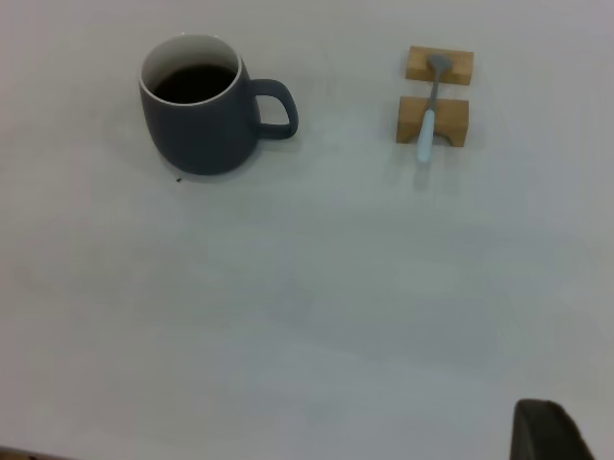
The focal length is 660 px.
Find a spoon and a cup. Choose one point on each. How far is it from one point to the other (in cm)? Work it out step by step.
Spoon: at (430, 118), depth ~ 54.7 cm
Cup: at (205, 118), depth ~ 51.1 cm
Difference across the image ~ 17.9 cm
Depth difference = 54.7 - 51.1 = 3.6 cm
Distance = sqrt(difference across the image**2 + depth difference**2) = sqrt(17.9**2 + 3.6**2) = 18.3 cm
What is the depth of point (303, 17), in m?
0.663
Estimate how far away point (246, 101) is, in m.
0.529
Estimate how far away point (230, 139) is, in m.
0.541
